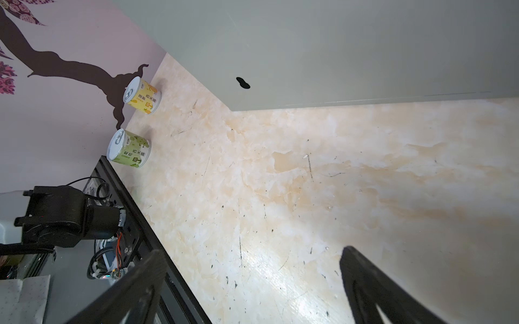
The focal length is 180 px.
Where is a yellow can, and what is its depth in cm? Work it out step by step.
Position in the image: (141, 96)
Endpoints: (127, 87), (158, 104)
Span in the image = √((158 - 127)² + (104 - 87)²) = 35 px
True span ≈ 9.3 cm
Depth = focal length × true span / span in the image = 180 × 9.3 / 35 = 47.8 cm
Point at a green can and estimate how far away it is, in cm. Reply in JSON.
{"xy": [128, 151], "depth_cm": 41.7}
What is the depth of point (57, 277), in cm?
49.6
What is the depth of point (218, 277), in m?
0.250
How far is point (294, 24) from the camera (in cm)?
14.8
